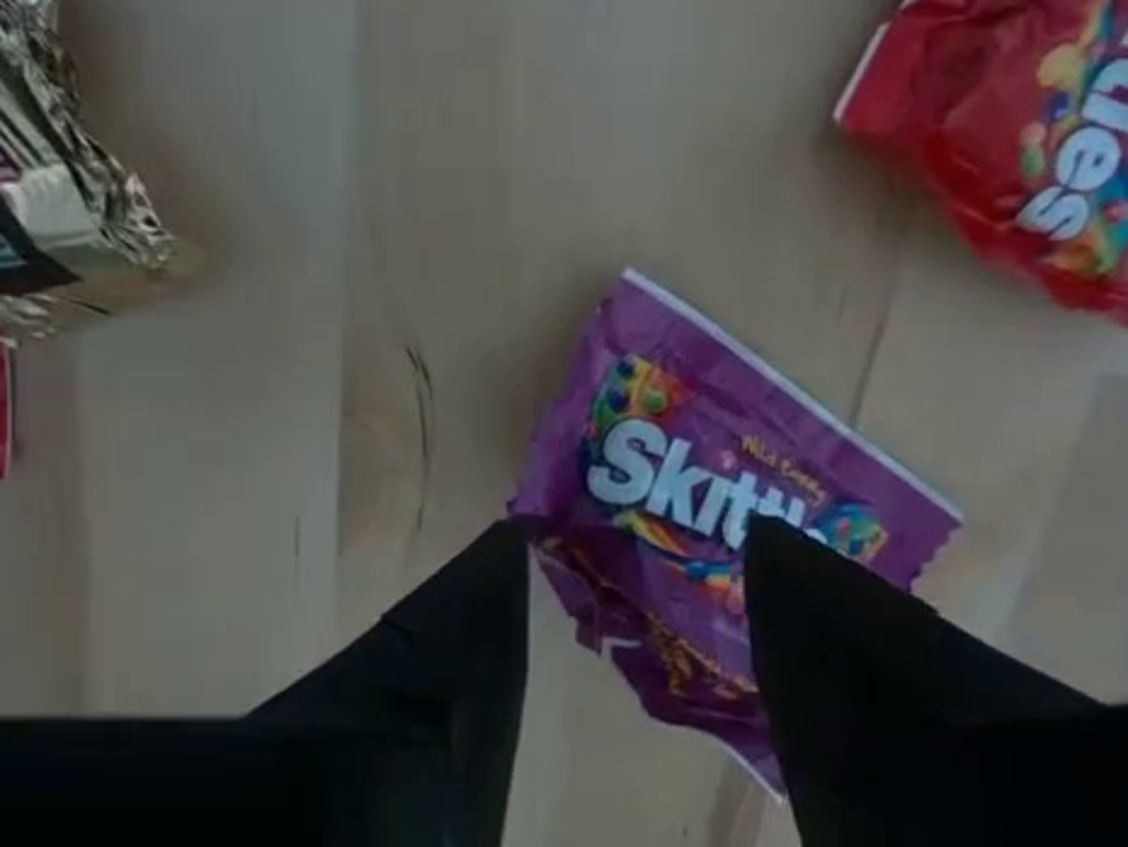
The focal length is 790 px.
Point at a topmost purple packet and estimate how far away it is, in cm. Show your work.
Position in the image: (685, 445)
Edges: (614, 663), (797, 388)
Size in pixels = sqrt((797 - 614)^2 + (663 - 388)^2) = 330 px
True size: about 5.7 cm
Depth = focal length * true size / size in pixels = 790 * 5.7 / 330 = 13.6 cm
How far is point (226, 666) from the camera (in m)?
0.146
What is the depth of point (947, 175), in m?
0.118
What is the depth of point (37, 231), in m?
0.105
